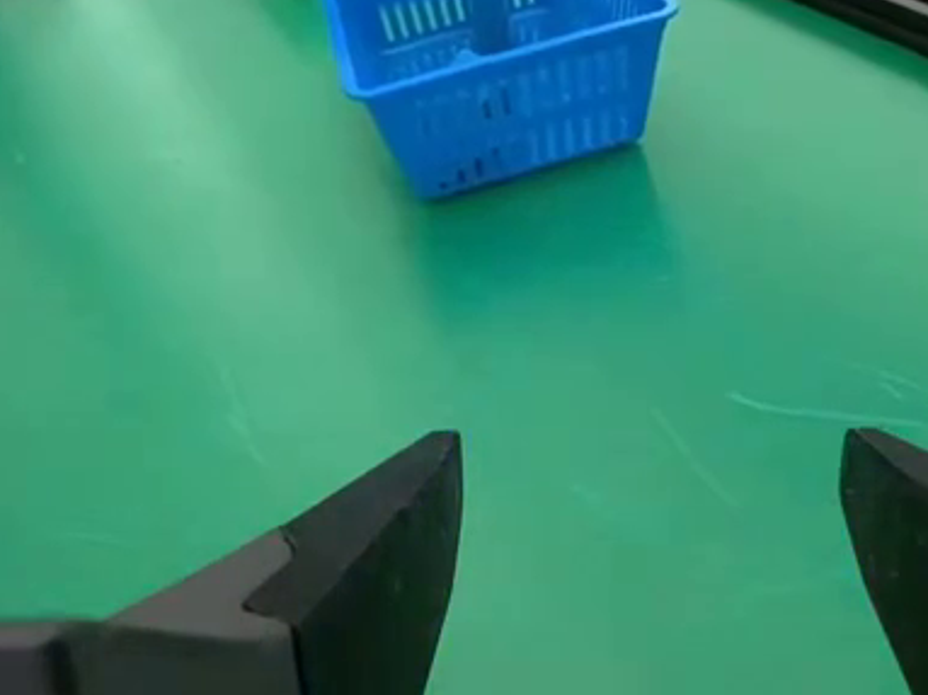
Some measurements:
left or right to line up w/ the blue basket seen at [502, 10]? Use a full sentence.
With the gripper as reference, the blue basket seen at [502, 10] sits to the left.
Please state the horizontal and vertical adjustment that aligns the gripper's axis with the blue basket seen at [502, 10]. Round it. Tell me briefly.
You'd move 4 cm left and 6 cm up.
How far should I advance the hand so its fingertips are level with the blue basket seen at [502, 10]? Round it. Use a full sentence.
Ignoring sideways offset, the blue basket seen at [502, 10] is ahead of the fingertips along the tool axis by 27 cm.
